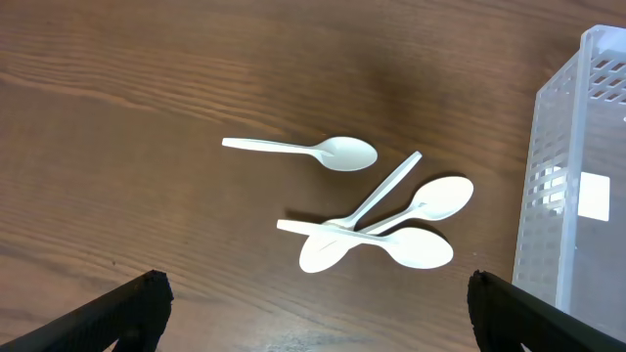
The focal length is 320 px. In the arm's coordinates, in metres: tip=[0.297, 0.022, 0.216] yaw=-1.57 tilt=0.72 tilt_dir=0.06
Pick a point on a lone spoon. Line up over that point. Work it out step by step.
Lone spoon: at (323, 149)
Spot straight below the gripper: (325, 269)
Gap right in the image ≈ -0.003 m
Gap up in the image ≈ 0.122 m
Image right, in the arm's axes = (cos(yaw), sin(yaw)) = (cos(-1.57), sin(-1.57)) = (0.001, -1.000)
Image up, in the arm's axes = (-sin(yaw), cos(yaw)) = (1.000, 0.001)
Move = gap right * image right + gap up * image up = -0.003 * (0.001, -1.000) + 0.122 * (1.000, 0.001) = (0.122, 0.003) m
Goal = tip + move = (0.297, 0.022) + (0.122, 0.003) = (0.419, 0.025) m
Length of the move = sqrt(0.122^2 + 0.003^2) = 0.122 m
Lined up before moving (within 0.02 m)? 0.122 >= 0.02, so no
